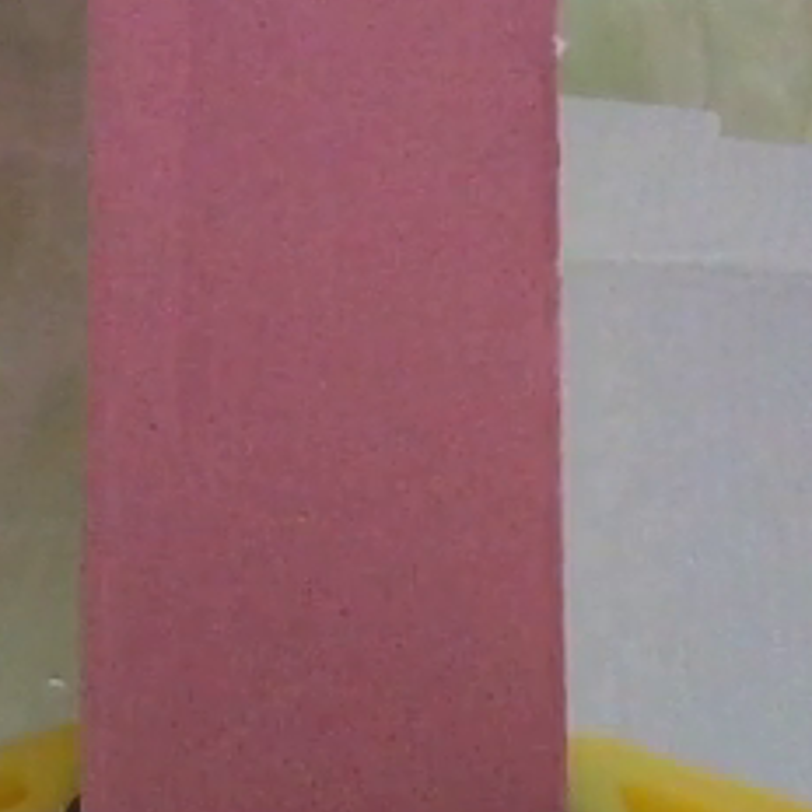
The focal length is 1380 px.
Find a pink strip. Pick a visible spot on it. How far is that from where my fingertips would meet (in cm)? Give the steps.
Where the fingertips would meet: pixel (327, 712), depth ≈ 9.5 cm
Pink strip: pixel (323, 754), depth ≈ 7.3 cm
Forward = object depth − fingertip depth = 7.3 − 9.5 = -2.2 cm
Right of the fingertips ≈ 0.0 cm
Down from the fingertips ≈ -0.5 cm
Total distance = √(forward² + right² + down²) = √((-2.2)² + 0.0² + (-0.5)²) = 2.3 cm
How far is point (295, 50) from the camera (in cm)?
7.7
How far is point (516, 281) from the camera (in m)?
0.077
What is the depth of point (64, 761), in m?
0.083
